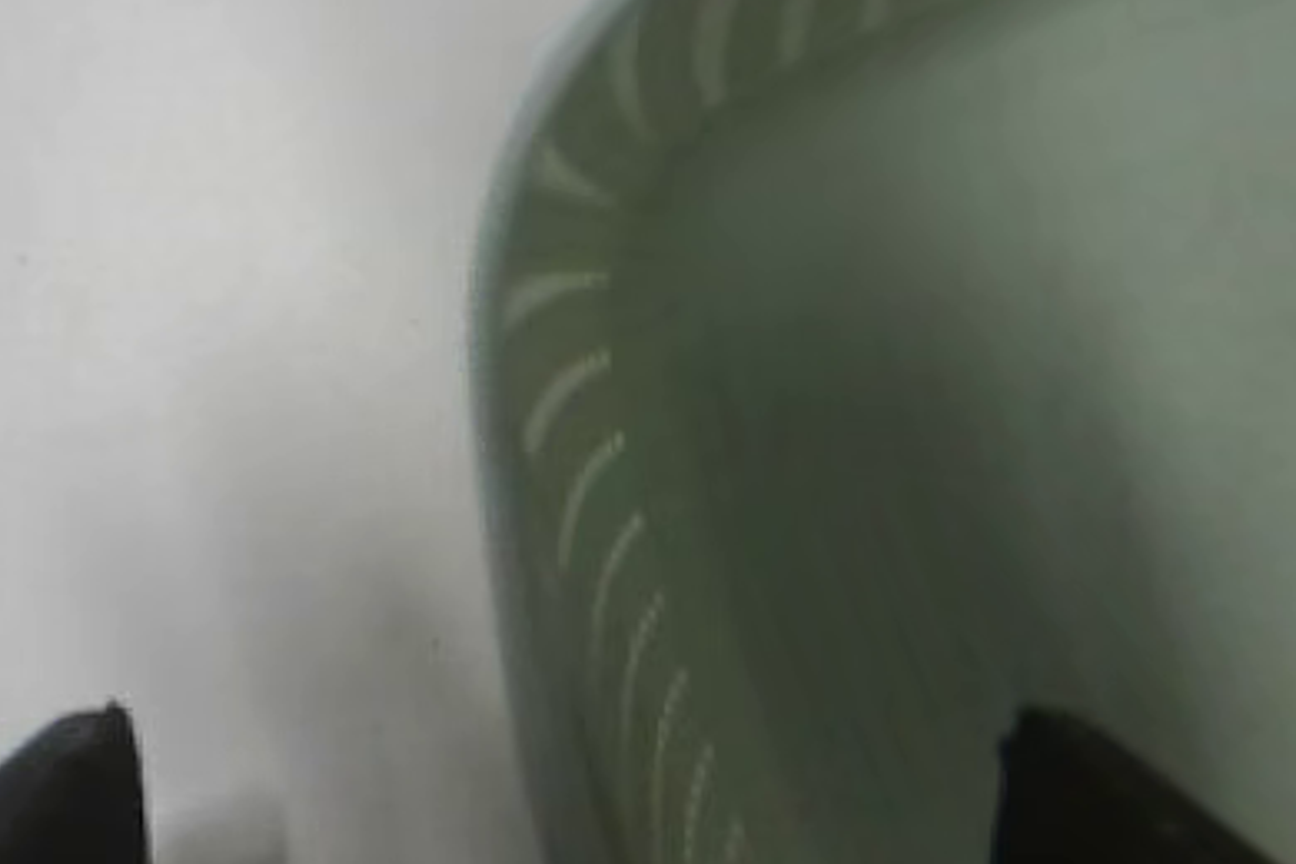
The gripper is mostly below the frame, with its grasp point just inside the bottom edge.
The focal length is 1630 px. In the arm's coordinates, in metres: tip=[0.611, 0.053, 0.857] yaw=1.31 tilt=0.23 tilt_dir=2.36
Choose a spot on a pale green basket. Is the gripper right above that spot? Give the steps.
Pale green basket: pixel (1038, 284)
Where the gripper would land: (487, 575)
Offset right in the picture ~ 0.062 m
Offset up in the picture ~ 0.036 m
Picture right, in the arm's axes = (cos(yaw), sin(yaw)) = (cos(1.31), sin(1.31)) = (0.258, 0.966)
Picture up, in the arm's axes = (-sin(yaw), cos(yaw)) = (-0.966, 0.258)
Move = offset right * picture right + offset up * picture up = 0.062 * (0.258, 0.966) + 0.036 * (-0.966, 0.258) = (-0.019, 0.069) m
New position = tip + move = (0.611, 0.053) + (-0.019, 0.069) = (0.592, 0.122) m
Length of the move = sqrt((-0.019)**2 + 0.069**2) = 0.072 m
Lined up (within 0.02 m)? 0.072 >= 0.02, so no
